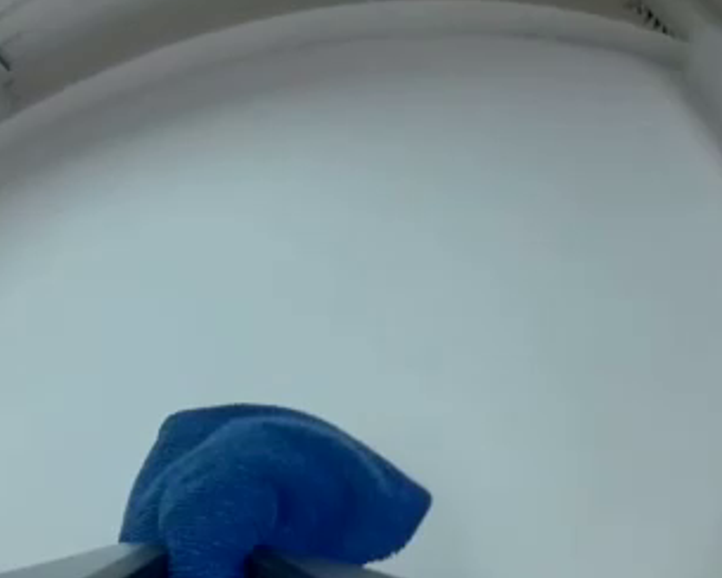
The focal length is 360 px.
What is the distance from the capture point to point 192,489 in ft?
0.28

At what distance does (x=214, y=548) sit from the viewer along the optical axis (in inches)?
3.06

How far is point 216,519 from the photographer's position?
0.269ft

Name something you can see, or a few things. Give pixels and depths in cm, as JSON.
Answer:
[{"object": "cloth", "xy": [263, 503], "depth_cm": 9.2}]

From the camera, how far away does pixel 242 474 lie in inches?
3.66

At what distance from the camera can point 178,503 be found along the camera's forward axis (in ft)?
0.27

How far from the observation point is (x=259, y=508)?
90 mm

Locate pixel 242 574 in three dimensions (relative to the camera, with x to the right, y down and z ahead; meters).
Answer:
(-0.028, 0.081, 0.078)

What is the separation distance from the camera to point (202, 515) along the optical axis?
3.20 inches

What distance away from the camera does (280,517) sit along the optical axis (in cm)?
9.6
